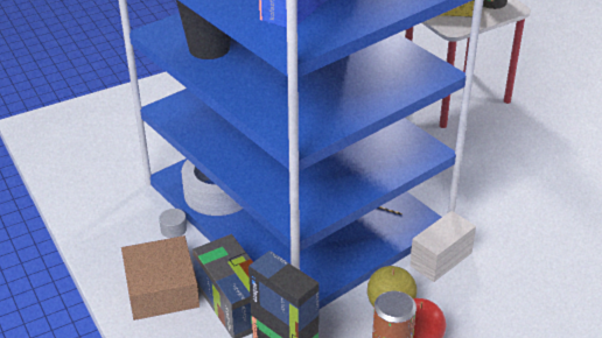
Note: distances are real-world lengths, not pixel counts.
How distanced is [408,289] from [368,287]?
2.36 inches

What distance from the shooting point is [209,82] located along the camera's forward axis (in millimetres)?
1266

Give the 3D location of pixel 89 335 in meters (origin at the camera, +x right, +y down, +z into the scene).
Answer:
(-0.513, 0.403, 2.229)

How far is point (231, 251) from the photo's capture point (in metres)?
1.316

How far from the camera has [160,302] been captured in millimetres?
1309

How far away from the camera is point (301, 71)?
3.455 feet

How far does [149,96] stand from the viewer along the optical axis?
5.770 feet

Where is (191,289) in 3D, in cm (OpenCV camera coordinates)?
(-15.5, 17.2, 131.0)

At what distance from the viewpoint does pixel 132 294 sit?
50.74 inches

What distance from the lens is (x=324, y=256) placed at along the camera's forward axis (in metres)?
1.392

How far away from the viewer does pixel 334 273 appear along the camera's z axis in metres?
1.365

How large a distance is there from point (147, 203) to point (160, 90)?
1.085 ft

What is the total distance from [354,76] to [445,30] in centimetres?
35.1
